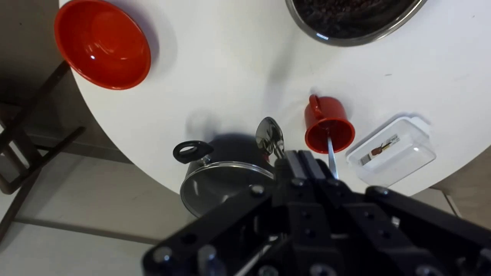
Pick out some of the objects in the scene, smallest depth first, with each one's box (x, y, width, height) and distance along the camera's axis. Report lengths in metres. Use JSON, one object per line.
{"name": "red mug", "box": [305, 95, 50, 59], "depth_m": 0.508}
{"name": "red bowl", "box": [54, 0, 97, 90], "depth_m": 0.529}
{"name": "brown wooden chair", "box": [0, 61, 85, 181], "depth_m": 1.191}

